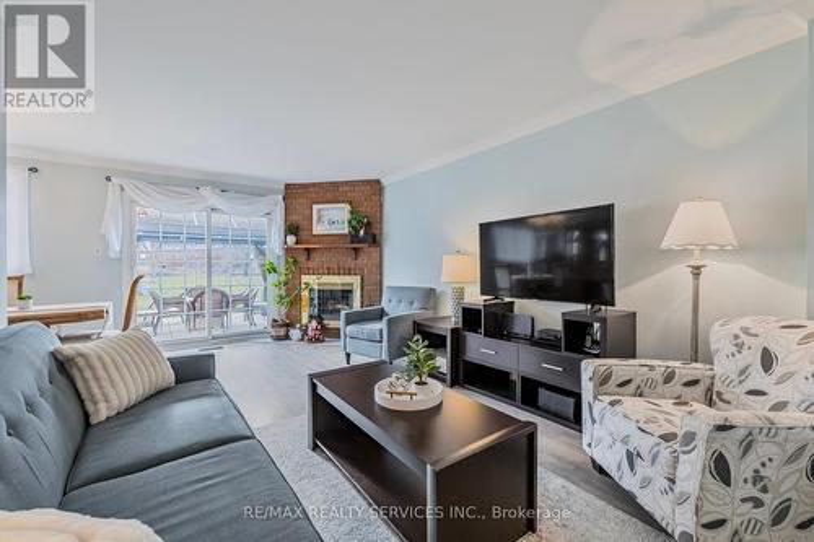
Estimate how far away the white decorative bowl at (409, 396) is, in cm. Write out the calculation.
Opposite edges: (373, 394), (443, 395)
True size ≈ 34.2 cm
Size in the image = √((443 - 373)² + (395 - 394)²) = 70 px
Focal length ≈ 360 px
Depth = focal length × true size / size in the image = 360 × 34.2 / 70 = 175.9 cm
